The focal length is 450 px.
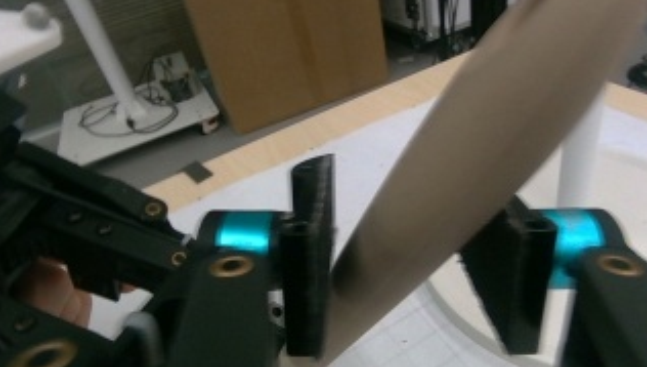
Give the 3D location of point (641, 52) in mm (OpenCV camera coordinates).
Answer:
(1289, -530, 1706)

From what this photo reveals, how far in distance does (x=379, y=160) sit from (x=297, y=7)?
1.286m

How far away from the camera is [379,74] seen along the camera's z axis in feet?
6.094

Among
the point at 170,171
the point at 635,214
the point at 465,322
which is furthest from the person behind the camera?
the point at 170,171

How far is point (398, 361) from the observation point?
26.2 cm

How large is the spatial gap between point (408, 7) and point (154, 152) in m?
1.266

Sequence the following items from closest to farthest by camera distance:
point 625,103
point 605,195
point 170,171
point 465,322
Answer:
point 465,322
point 605,195
point 625,103
point 170,171

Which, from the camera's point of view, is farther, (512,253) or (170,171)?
(170,171)

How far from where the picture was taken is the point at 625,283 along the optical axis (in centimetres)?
6.4

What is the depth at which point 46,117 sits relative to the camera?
208.6 centimetres

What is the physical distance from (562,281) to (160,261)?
12.2cm

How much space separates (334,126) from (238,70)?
1163 mm

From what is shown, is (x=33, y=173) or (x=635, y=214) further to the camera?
(x=635, y=214)

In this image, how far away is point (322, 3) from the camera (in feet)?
5.218

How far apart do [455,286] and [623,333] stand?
237 mm

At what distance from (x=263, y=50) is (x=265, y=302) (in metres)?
1.617

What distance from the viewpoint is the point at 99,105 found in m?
2.123

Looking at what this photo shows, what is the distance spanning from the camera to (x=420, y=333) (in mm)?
273

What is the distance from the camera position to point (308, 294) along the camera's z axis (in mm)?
85

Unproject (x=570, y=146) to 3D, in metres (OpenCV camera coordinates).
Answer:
(0.147, -0.022, 0.255)

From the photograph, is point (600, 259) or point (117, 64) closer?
point (600, 259)

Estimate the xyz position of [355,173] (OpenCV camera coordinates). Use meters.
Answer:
(0.031, -0.010, 0.421)

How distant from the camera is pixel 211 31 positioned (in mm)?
1503
